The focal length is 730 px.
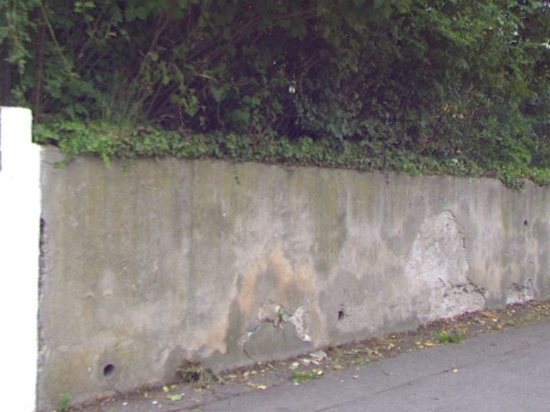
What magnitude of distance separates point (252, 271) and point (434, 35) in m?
3.18

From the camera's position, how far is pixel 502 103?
29.6 feet

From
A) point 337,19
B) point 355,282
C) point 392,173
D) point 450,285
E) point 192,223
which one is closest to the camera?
point 192,223

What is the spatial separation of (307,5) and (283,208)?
1525 mm

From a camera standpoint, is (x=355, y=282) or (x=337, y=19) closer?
(x=337, y=19)

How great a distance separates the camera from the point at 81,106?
4.97 metres

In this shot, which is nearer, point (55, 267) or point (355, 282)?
point (55, 267)

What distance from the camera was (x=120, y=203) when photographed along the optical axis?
15.5ft

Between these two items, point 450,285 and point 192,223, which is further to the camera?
point 450,285

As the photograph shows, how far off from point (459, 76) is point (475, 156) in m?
1.05

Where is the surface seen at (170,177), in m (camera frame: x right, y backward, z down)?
(-0.73, -5.04, -0.19)

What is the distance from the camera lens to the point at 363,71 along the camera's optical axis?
265 inches

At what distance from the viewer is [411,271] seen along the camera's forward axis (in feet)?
24.0

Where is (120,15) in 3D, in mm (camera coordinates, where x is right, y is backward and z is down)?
(-1005, -4637, -1191)

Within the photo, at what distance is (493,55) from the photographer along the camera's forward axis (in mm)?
8379

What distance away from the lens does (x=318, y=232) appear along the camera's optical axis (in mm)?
6255

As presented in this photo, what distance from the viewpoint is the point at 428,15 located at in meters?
7.08

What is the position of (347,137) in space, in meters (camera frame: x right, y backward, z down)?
(0.62, -6.55, -0.58)

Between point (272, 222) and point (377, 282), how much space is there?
1.49 meters

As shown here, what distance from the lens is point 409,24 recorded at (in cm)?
639

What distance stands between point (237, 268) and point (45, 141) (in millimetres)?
1818

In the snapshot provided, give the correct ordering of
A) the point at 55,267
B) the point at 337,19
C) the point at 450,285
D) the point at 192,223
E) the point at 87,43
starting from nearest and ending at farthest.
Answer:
the point at 55,267, the point at 87,43, the point at 192,223, the point at 337,19, the point at 450,285

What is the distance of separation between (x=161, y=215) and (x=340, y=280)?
206 cm
